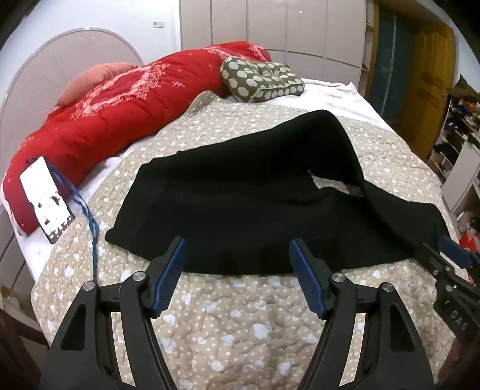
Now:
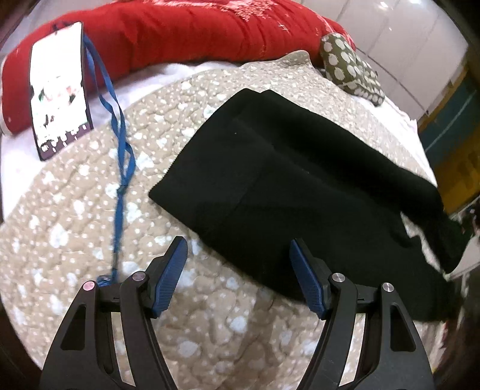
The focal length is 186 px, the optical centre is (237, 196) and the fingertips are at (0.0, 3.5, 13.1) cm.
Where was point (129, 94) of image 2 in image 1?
[89, 190]
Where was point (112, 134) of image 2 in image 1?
[85, 217]
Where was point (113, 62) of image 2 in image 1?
[72, 173]
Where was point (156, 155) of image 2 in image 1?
[108, 221]
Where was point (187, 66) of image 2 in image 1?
[117, 157]
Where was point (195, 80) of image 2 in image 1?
[121, 167]
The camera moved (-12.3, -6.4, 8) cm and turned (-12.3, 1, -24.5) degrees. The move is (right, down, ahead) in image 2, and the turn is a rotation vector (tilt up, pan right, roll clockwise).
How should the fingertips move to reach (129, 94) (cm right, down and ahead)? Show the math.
Match in image 1: (89, 190)
Lens distortion: too large to triangulate
Depth by eye ≈ 19.1 cm
Right of the camera ≈ -14.7 cm
Down from the camera ≈ -13.9 cm
Offset = (right, down, depth) - fingertips = (-14.7, -13.9, 19.1) - (0.0, 3.5, 13.1) = (-14.7, -17.4, 6.0) cm
Between the fingers? no
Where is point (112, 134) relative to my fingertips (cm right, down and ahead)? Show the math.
Match in image 1: (85, 217)
Lens distortion: too large to triangulate
Depth by eye ≈ 14.2 cm
Right of the camera ≈ -12.1 cm
Down from the camera ≈ -6.1 cm
Offset = (right, down, depth) - fingertips = (-12.1, -6.1, 14.2) - (0.0, 3.5, 13.1) = (-12.1, -9.6, 1.1) cm
Between the fingers? no
